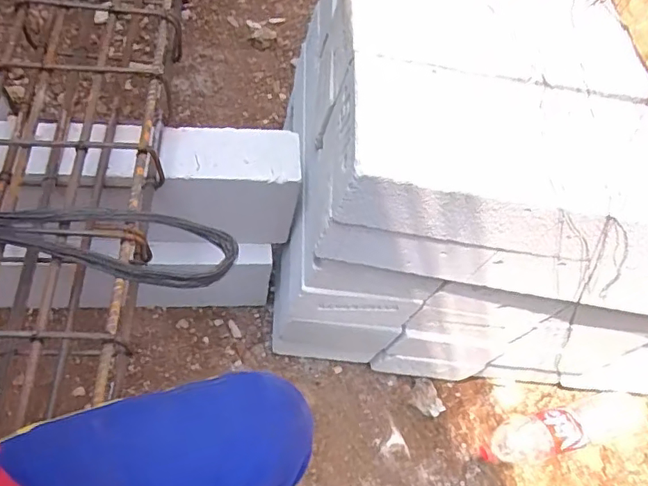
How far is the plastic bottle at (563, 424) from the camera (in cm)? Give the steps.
Edge pixels: (478, 453), (646, 406)
Actual size ≈ 34.6 cm
Size in pixels = √((646 − 478)² + (453 − 406)²) = 174 px
Focal length ≈ 540 px
Distance = focal length × actual size ÷ size in pixels = 540 × 34.6 ÷ 174 = 107.4 cm
